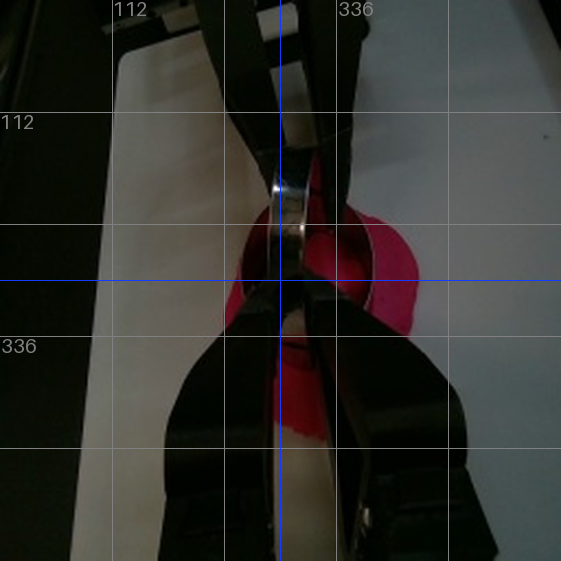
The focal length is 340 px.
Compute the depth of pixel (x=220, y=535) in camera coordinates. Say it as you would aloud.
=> Six centimetres.
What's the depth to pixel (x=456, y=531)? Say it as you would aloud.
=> Six centimetres.
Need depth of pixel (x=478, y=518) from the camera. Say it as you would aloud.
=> Seven centimetres.
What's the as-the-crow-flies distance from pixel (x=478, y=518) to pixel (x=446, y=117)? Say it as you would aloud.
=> Eighteen centimetres.
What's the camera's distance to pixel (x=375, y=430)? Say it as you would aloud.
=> Seven centimetres.
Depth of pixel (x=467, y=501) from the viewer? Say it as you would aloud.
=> Seven centimetres.
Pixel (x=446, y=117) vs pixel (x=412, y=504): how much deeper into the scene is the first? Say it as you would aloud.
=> Thirteen centimetres.
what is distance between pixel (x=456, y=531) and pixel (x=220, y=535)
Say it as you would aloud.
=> Four centimetres.
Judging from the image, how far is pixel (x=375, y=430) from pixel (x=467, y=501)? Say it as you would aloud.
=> Two centimetres.
